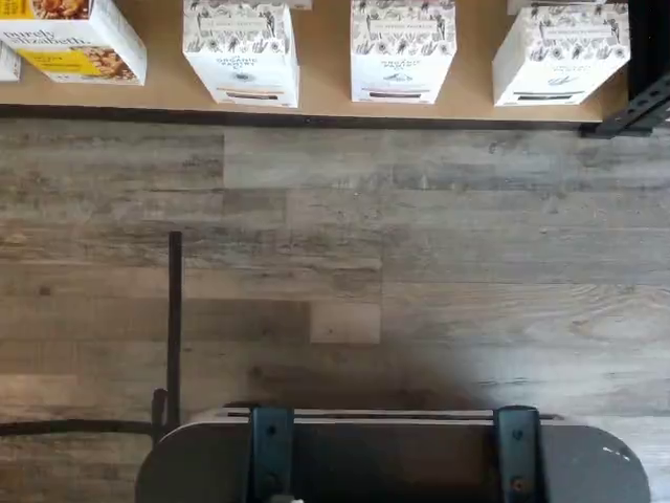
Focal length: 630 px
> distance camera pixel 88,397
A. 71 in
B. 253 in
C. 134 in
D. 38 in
D.
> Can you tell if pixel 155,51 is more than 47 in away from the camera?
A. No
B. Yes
A.
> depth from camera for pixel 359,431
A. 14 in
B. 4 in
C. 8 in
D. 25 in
D.
